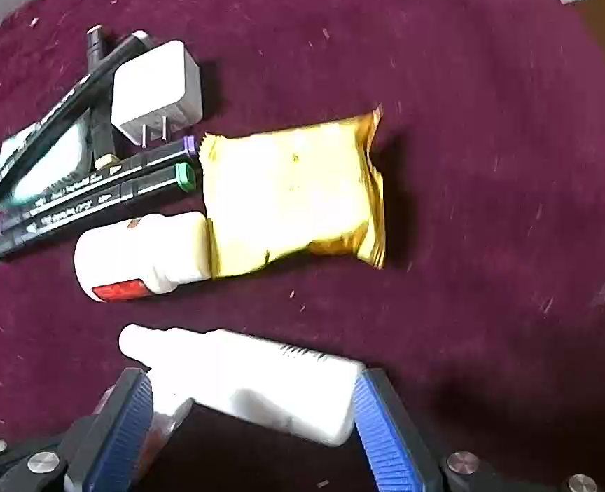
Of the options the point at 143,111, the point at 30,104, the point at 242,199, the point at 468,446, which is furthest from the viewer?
the point at 30,104

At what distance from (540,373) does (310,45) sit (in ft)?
0.65

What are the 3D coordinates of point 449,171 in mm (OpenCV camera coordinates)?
(64, -33, 179)

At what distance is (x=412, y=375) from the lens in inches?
6.06

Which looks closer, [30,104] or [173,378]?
[173,378]

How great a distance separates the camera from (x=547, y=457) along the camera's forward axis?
12.9 centimetres

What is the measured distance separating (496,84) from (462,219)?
7.7 centimetres

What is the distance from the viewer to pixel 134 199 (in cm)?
19.9

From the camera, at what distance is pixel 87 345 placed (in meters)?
0.19

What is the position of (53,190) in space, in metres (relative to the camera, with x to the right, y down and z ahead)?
(-0.140, -0.034, 0.216)

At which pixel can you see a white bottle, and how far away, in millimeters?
(266, 382), 138 millimeters

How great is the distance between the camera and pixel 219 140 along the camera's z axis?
186 millimetres

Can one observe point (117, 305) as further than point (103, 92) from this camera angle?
No

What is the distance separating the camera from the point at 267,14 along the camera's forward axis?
24.3 centimetres

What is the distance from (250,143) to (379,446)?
133mm

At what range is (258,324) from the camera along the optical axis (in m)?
0.17

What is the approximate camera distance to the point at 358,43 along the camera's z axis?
0.22m

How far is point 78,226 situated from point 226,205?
9.3cm
